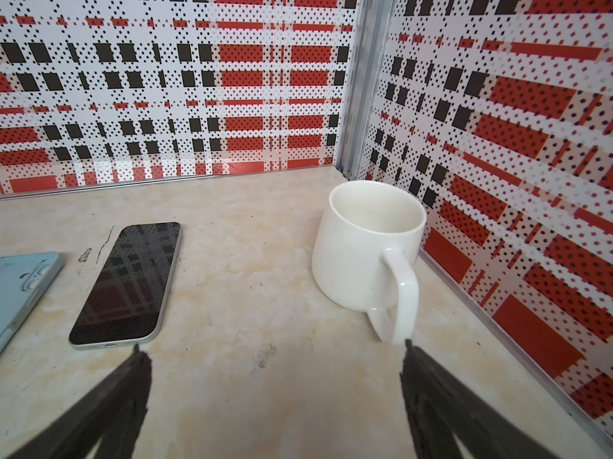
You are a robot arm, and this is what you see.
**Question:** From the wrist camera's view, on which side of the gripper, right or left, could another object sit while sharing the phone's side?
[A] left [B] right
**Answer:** A

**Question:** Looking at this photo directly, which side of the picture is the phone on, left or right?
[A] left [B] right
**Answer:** A

